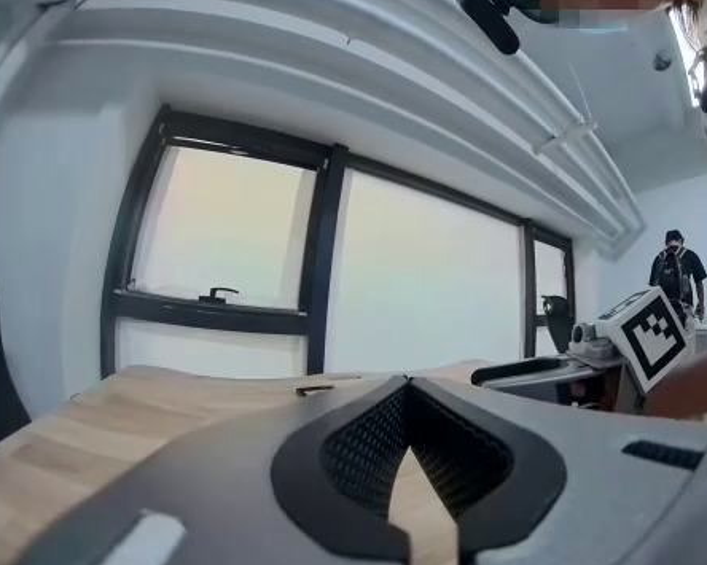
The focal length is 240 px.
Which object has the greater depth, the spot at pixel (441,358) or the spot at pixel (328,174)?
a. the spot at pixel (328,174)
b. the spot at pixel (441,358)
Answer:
b. the spot at pixel (441,358)
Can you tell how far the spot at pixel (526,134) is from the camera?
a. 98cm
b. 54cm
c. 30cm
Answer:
a. 98cm
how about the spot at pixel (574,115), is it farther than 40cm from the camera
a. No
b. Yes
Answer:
b. Yes
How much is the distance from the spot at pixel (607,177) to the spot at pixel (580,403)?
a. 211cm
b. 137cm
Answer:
a. 211cm
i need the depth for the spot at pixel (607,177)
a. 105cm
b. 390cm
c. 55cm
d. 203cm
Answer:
a. 105cm
